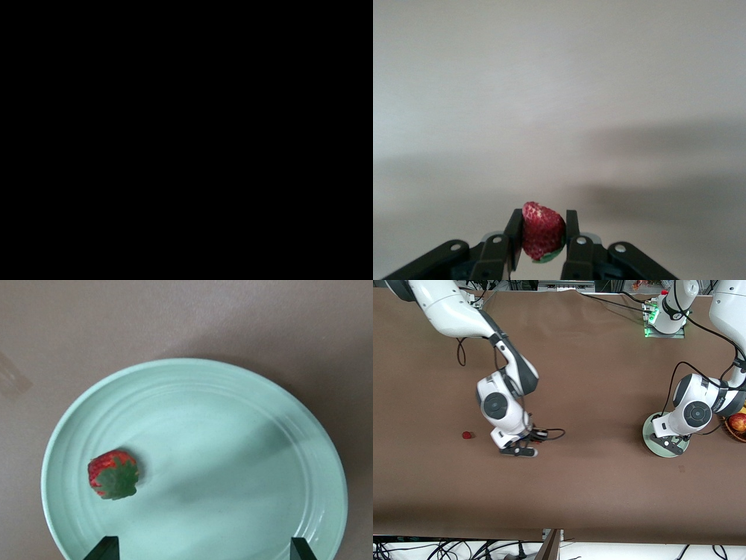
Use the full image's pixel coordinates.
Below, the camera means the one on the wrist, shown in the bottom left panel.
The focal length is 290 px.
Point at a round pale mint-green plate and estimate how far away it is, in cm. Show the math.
Location: (310, 468)
Opposite edges: (41, 484), (345, 484)
Span in pixels = 345 - 41 = 304 px
Actual span: about 19.1 cm
Depth = focal length * actual span / span in pixels = 290 * 19.1 / 304 = 18.2 cm
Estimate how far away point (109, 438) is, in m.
0.20
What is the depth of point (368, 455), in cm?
19.5
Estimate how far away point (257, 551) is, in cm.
21.6
